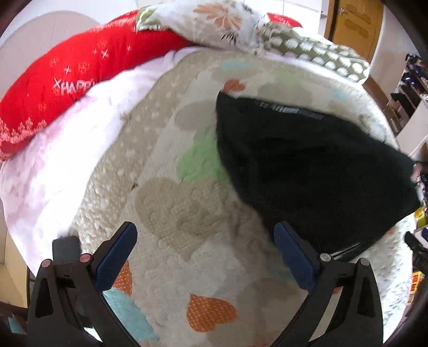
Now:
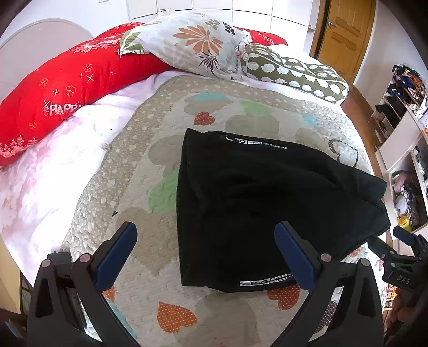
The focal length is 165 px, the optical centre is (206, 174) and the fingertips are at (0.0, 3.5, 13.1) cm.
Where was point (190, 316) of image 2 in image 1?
[229, 310]
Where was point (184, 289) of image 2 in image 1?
[223, 276]
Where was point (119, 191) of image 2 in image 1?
[140, 161]
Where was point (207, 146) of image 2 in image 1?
[243, 109]
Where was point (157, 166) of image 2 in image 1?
[185, 131]
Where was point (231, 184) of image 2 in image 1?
[274, 147]
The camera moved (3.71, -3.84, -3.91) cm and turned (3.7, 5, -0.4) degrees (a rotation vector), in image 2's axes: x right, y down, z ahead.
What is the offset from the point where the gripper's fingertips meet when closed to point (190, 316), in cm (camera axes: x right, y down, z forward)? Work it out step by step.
Match in image 1: (229, 310)
Lens distortion: too large to triangulate
Depth ≈ 17.2 cm
Right of the camera ≈ -2.3 cm
Down from the camera ≈ 20.5 cm
Offset = (right, down, depth) - fingertips = (-2.3, 20.5, 17.2) - (0.0, 3.5, 13.1) = (-2.3, 17.0, 4.1) cm
Between the fingers? no
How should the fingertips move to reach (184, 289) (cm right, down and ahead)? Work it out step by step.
Match in image 1: (223, 276)
Lens distortion: too large to triangulate
Depth ≈ 19.6 cm
Right of the camera ≈ -3.1 cm
Down from the camera ≈ 16.6 cm
Offset = (right, down, depth) - fingertips = (-3.1, 16.6, 19.6) - (0.0, 3.5, 13.1) = (-3.1, 13.1, 6.5) cm
Between the fingers? no
